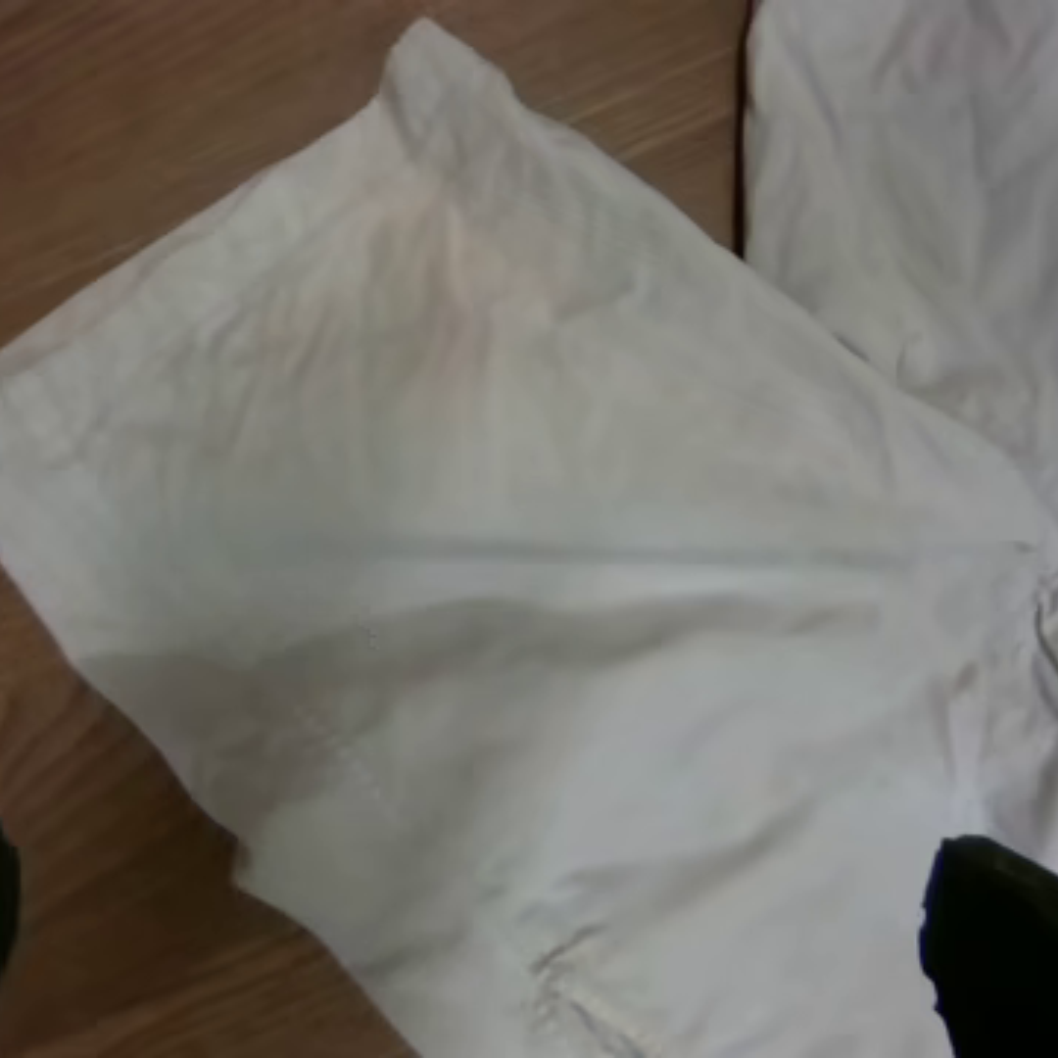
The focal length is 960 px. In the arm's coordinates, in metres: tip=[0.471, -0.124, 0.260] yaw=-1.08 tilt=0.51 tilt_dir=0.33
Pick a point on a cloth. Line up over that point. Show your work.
Cloth: at (580, 618)
Going straight down, the gripper lands at: (409, 657)
Gap right in the picture ≈ 0.065 m
Gap up in the picture ≈ 0.015 m
Picture right, in the arm's axes = (cos(yaw), sin(yaw)) = (cos(-1.08), sin(-1.08)) = (0.471, -0.882)
Picture up, in the arm's axes = (-sin(yaw), cos(yaw)) = (0.882, 0.471)
Move = gap right × picture right + gap up × picture up = 0.065 × (0.471, -0.882) + 0.015 × (0.882, 0.471) = (0.044, -0.050) m
Target = tip + move = (0.471, -0.124) + (0.044, -0.050) = (0.515, -0.174) m
Length of the move = √(0.044² + (-0.050)²) = 0.067 m
Lined up to begin with (within 0.02 m)? 0.067 ≥ 0.02, so no
